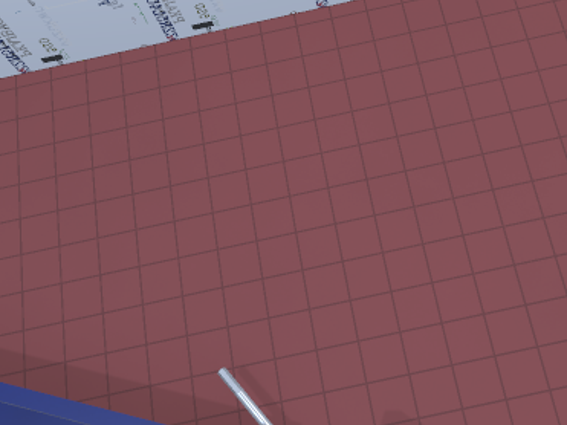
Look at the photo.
i need the depth for point (58, 121)
Round it.

32 centimetres

i need the depth for point (45, 306)
Round it.

30 centimetres

i need the depth for point (566, 38)
Round it.

30 centimetres

i need the depth for point (103, 335)
Round it.

29 centimetres

i need the depth for point (463, 22)
Round it.

31 centimetres

i need the depth for point (497, 94)
Round it.

29 centimetres

